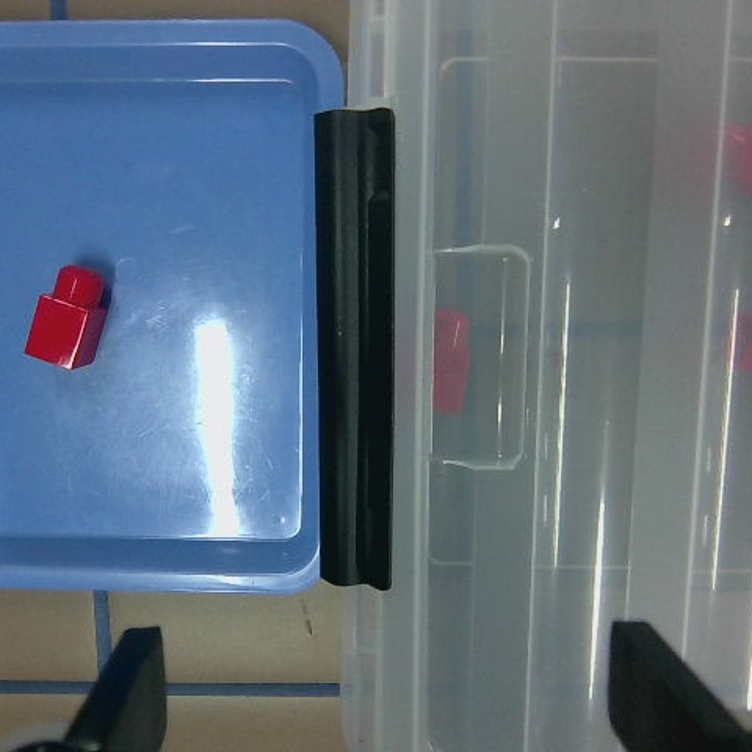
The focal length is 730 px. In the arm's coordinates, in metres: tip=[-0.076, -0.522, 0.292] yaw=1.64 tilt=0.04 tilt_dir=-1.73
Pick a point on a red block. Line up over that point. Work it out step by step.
Red block: at (68, 320)
Where the gripper would land: (371, 500)
Gap right in the image ≈ -0.170 m
Gap up in the image ≈ 0.067 m
Image right, in the arm's axes = (cos(yaw), sin(yaw)) = (cos(1.64), sin(1.64)) = (-0.069, 0.998)
Image up, in the arm's axes = (-sin(yaw), cos(yaw)) = (-0.998, -0.069)
Move = gap right * image right + gap up * image up = -0.170 * (-0.069, 0.998) + 0.067 * (-0.998, -0.069) = (-0.055, -0.174) m
Target = tip + move = (-0.076, -0.522) + (-0.055, -0.174) = (-0.131, -0.696) m
Length of the move = sqrt((-0.055)^2 + (-0.174)^2) = 0.182 m
Lined up already (within 0.02 m)? 0.182 >= 0.02, so no
